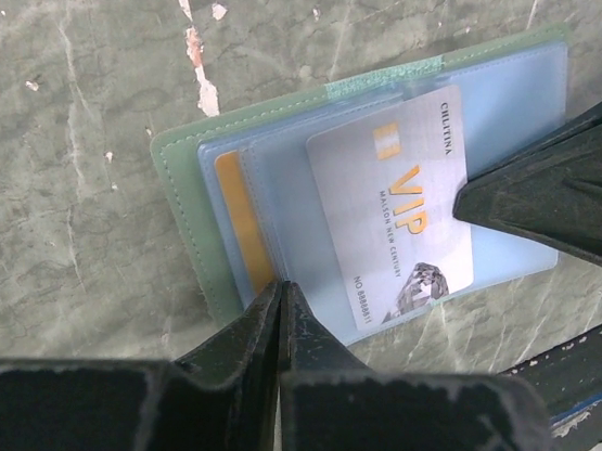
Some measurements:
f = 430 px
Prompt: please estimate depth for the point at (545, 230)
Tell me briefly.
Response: Depth: 146 millimetres.

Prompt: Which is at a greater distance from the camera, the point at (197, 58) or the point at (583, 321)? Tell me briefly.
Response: It would be the point at (583, 321).

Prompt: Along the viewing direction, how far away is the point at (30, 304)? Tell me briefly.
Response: I'd say 130 millimetres.

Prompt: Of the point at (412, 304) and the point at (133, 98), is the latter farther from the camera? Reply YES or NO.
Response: NO.

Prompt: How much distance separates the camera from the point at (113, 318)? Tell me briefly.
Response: About 141 millimetres from the camera.

